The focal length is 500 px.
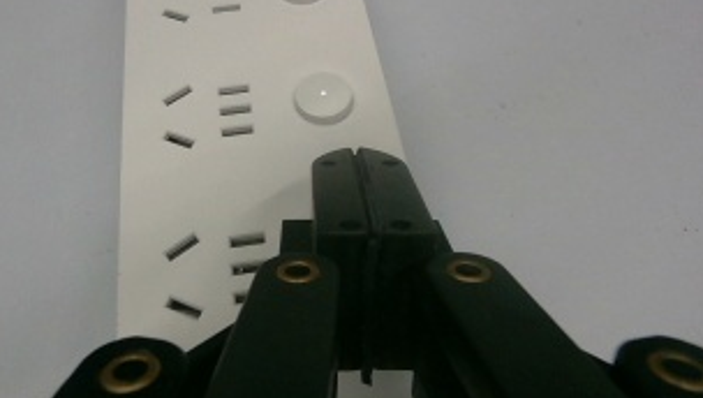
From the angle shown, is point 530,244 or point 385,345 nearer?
point 385,345

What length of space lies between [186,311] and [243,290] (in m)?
0.012

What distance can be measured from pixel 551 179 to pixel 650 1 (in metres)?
0.093

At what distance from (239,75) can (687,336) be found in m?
0.136

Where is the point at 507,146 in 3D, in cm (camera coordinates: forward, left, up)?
(16.3, -4.9, 1.6)

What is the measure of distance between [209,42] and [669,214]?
0.462 feet

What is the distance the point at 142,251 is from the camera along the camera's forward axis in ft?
0.345

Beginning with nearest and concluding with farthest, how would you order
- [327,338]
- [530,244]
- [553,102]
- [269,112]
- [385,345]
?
[327,338] → [385,345] → [269,112] → [530,244] → [553,102]

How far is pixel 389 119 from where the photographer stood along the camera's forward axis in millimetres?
127

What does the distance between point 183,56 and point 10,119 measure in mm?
75

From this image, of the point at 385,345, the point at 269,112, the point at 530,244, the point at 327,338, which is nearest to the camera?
the point at 327,338

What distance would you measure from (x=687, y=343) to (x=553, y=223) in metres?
0.086

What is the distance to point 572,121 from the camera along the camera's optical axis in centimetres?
16.8

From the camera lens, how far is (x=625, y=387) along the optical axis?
0.062 metres

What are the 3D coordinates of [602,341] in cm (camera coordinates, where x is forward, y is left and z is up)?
(13.4, -6.6, -3.7)

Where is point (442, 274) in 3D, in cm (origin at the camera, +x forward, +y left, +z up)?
(7.8, -1.4, -1.2)

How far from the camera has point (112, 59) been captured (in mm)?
173

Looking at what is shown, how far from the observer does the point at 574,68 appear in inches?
7.05

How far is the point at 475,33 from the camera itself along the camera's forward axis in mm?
186

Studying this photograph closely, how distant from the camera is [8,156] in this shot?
0.153 meters

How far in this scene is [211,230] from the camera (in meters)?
0.108

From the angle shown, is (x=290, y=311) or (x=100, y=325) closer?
(x=290, y=311)
